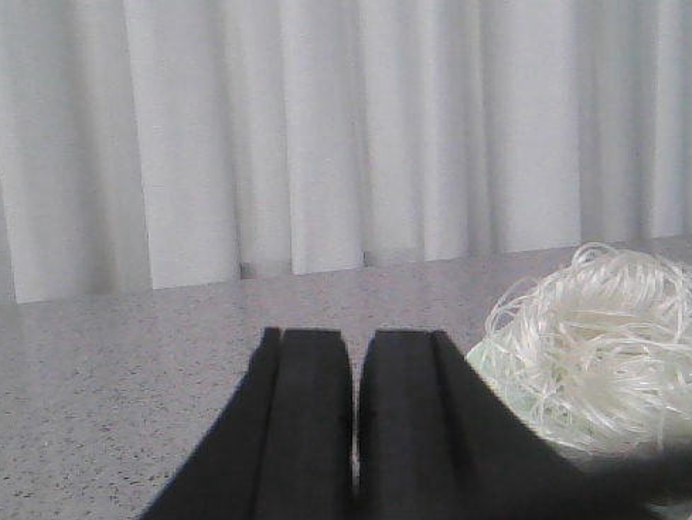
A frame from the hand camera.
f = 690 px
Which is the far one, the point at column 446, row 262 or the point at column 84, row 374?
The point at column 446, row 262

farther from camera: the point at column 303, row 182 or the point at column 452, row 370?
The point at column 303, row 182

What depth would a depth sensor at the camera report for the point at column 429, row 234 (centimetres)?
75.6 cm

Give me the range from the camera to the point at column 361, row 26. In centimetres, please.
71.1 cm

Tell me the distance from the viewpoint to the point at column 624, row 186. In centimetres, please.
79.4 cm

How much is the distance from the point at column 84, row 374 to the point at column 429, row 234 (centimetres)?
38.6 cm

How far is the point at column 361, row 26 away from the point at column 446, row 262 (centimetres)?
26.5 cm

